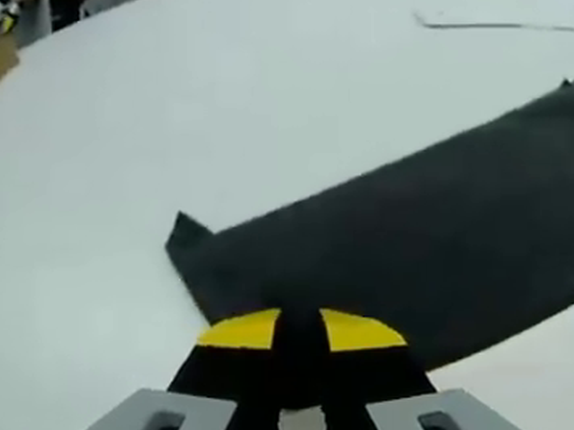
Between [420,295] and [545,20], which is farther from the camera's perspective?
[545,20]

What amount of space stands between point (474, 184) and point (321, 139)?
4.04 inches

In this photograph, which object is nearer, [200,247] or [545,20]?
[200,247]

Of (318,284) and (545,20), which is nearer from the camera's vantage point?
(318,284)

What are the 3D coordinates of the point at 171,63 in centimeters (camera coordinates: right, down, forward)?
(-14.1, -17.9, 36.7)

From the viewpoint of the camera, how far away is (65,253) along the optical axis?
18.8cm

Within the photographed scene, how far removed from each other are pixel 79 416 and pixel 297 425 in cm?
9.9

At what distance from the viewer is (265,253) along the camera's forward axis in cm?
15.3

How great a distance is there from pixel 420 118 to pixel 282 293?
153 mm

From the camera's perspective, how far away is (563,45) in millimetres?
258

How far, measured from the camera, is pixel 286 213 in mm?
167

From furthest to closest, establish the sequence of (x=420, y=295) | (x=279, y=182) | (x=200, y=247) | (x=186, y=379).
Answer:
(x=279, y=182) → (x=200, y=247) → (x=420, y=295) → (x=186, y=379)

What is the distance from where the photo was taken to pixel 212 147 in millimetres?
235

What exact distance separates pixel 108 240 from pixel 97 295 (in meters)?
0.040

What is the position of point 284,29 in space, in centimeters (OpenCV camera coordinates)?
(-0.4, -22.3, 37.1)

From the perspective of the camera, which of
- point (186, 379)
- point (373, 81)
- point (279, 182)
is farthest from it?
point (373, 81)

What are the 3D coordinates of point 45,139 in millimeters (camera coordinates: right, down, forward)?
(-278, -76, 315)

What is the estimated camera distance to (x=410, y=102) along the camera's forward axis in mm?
226

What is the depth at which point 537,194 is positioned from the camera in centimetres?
14.5

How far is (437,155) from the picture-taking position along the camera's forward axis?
17.7 cm

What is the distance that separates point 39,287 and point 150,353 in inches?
3.95

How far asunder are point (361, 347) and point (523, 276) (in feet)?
0.284

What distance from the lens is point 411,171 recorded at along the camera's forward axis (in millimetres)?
172
